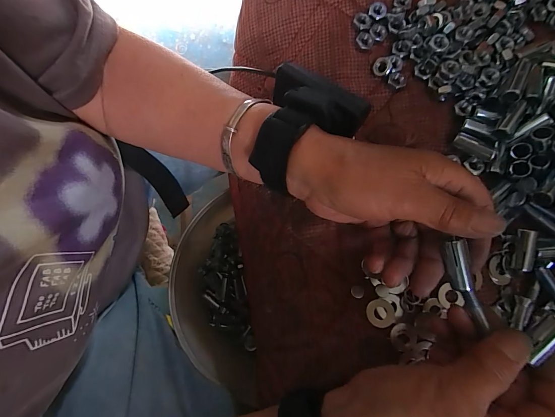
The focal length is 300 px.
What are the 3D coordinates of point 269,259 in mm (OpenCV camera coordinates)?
(-8, 48, 283)

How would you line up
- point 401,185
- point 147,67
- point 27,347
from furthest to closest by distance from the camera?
point 147,67
point 27,347
point 401,185

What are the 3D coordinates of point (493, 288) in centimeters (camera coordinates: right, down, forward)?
(17.8, 6.6, 24.6)

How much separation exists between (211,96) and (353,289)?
18.6cm

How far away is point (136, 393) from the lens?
293 mm

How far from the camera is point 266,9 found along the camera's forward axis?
1.009ft

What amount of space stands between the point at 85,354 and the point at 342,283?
0.273 m

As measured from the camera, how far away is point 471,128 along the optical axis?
259mm

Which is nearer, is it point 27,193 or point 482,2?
point 27,193

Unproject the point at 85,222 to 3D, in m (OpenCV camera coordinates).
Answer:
(-0.139, 0.010, 0.217)

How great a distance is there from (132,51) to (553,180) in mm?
344

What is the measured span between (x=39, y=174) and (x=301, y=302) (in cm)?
20.4

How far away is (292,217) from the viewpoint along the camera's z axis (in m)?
0.271

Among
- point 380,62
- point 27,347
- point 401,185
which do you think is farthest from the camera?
point 380,62

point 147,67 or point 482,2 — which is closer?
point 147,67

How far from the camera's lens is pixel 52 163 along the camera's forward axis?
0.194 m

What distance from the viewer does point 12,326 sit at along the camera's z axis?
17.8 cm

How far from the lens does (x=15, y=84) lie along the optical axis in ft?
0.583

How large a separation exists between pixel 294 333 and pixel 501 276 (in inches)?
6.96

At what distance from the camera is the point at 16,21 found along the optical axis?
0.547 feet

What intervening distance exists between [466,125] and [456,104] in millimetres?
24

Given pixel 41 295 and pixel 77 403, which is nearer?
pixel 41 295

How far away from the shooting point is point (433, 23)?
275 millimetres
